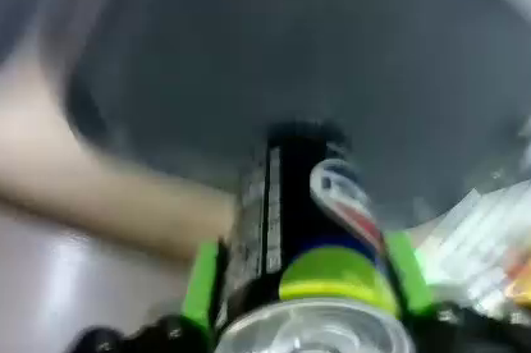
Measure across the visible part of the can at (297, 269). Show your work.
True size: about 4.4 cm
Opposite edges: (225, 269), (389, 269)
Apparent size = 389 - 225 = 164 px
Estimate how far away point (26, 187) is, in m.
0.249
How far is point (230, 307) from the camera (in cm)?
10.4
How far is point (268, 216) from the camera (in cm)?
13.1
